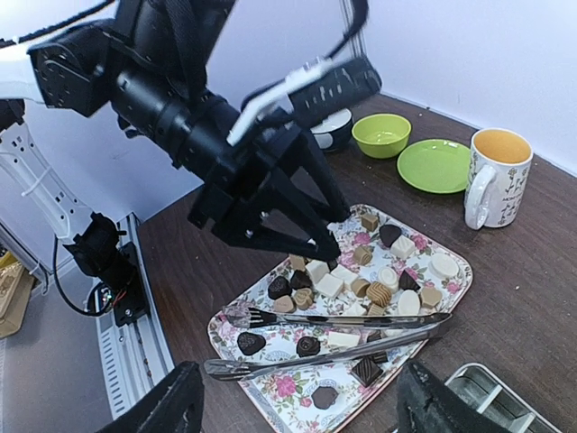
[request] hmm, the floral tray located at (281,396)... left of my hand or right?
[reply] left
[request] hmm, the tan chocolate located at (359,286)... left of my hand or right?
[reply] right
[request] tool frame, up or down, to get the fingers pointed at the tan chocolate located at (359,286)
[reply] down
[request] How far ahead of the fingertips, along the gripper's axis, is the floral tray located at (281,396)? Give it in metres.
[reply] about 0.13 metres
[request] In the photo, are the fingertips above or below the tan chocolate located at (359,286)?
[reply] below
